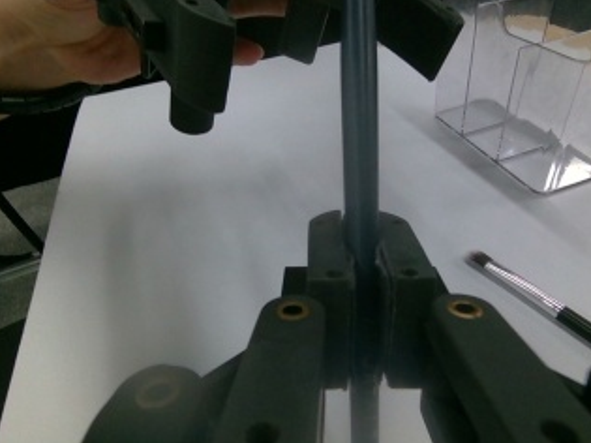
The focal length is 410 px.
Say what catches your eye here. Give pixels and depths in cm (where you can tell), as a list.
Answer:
- clear box [561, 85]
- thin brush [524, 293]: 19.3 cm

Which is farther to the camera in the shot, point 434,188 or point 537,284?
point 434,188

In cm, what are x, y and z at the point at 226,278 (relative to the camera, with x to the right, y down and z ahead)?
(-3.9, 3.2, 23.2)

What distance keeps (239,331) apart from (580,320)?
0.520 ft

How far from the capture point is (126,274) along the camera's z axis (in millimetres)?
245

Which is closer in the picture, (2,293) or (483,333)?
(483,333)

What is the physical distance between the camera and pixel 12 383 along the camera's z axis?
0.659ft

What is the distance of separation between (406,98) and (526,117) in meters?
0.146

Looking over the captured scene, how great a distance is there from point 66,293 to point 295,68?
1.070 feet

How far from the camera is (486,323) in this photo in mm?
63

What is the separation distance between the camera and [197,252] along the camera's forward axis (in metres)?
0.251

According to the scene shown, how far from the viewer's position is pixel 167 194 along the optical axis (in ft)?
0.990

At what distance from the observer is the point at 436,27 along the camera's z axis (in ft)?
0.481

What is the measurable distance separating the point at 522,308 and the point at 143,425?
0.189m

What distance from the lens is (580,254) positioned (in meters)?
0.207

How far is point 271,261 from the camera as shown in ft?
0.778

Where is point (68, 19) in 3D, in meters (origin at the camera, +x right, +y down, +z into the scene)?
(-0.104, -0.092, 0.191)

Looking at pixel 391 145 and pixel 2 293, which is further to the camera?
pixel 2 293
